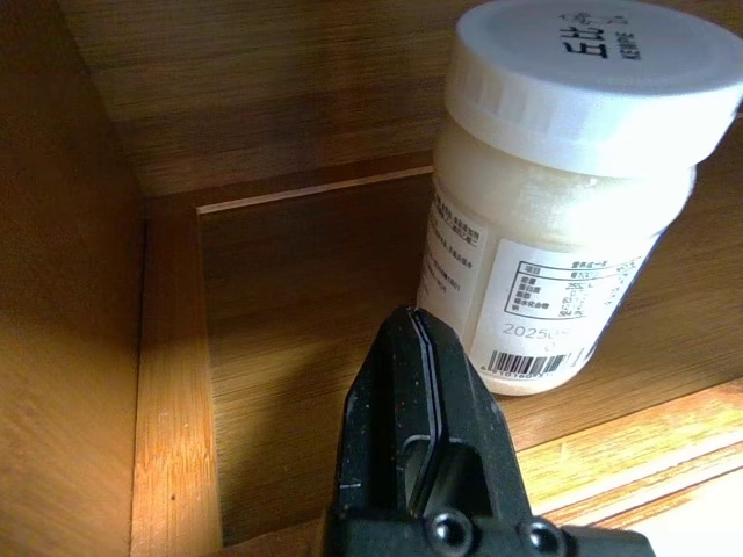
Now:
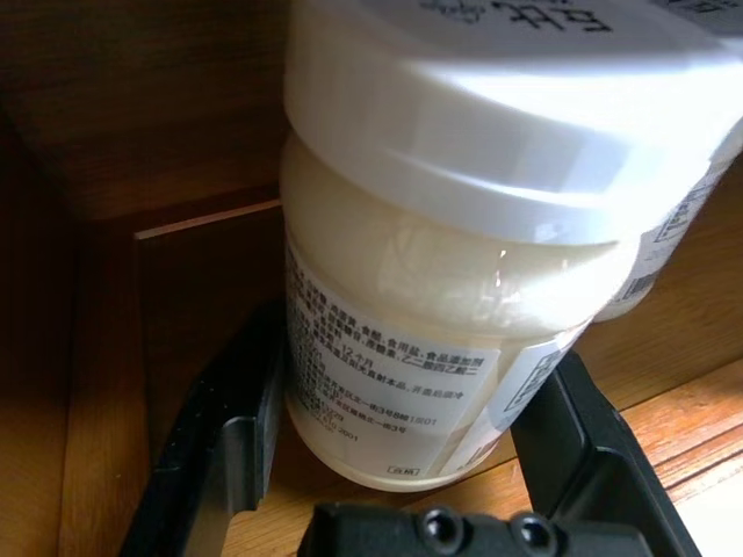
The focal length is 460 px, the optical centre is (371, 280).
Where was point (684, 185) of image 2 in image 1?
out of view
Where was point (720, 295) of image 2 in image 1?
out of view
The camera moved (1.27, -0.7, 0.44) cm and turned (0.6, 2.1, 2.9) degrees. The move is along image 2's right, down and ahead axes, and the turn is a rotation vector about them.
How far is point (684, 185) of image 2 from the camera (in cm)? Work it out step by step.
In image 1: out of view, so can't triangulate
Depth ≈ 5.4 cm
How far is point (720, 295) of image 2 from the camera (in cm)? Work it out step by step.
In image 1: out of view, so can't triangulate
Depth ≈ 16.0 cm
